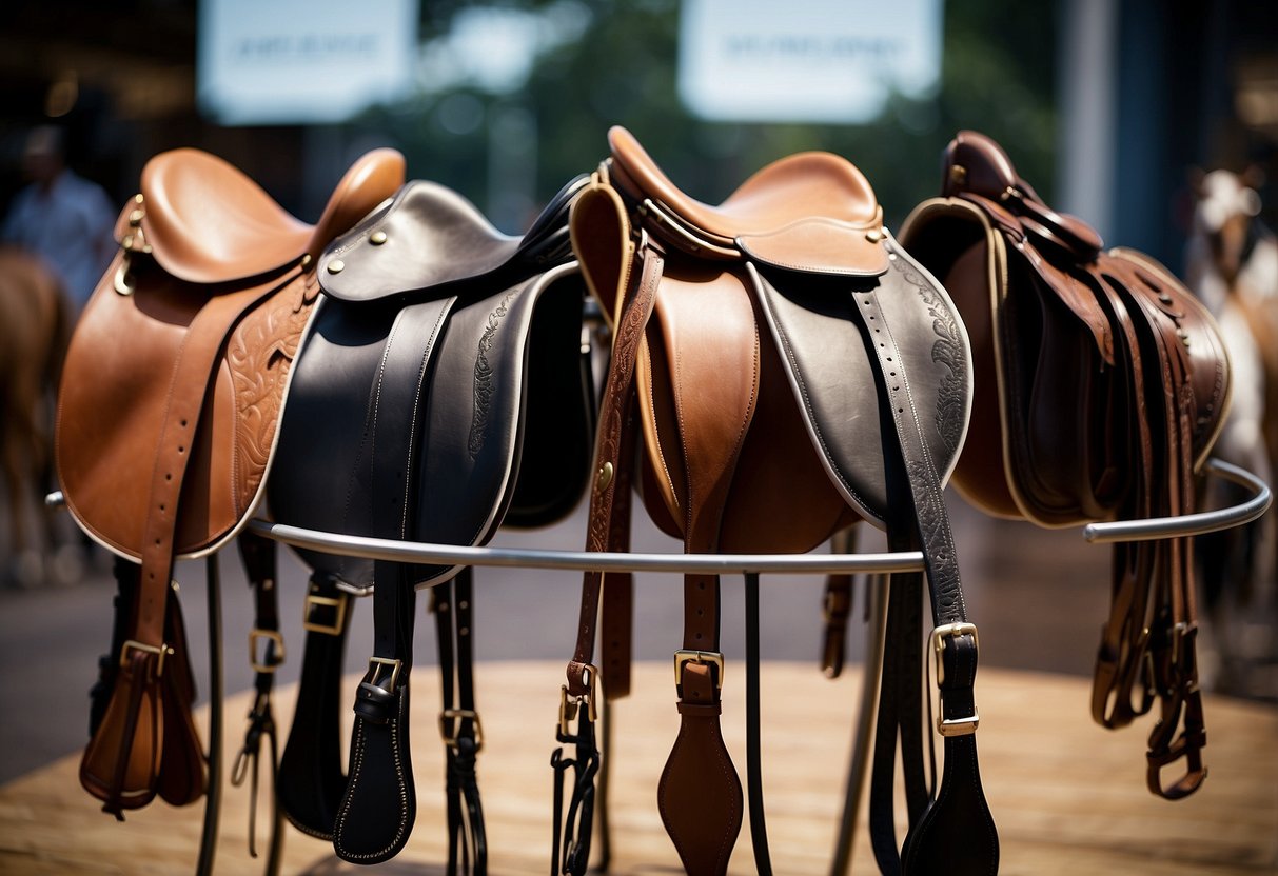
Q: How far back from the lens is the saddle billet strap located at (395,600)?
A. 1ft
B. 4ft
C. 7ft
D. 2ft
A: C
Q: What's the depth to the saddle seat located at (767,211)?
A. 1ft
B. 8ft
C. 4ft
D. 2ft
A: B
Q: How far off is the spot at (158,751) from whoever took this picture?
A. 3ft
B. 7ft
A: B
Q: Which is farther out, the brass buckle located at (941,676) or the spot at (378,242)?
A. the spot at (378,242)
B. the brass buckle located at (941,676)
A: A
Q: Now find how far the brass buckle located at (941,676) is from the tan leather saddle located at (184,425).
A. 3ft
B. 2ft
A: A
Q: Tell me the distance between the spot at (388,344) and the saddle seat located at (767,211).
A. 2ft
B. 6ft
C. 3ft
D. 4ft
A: A
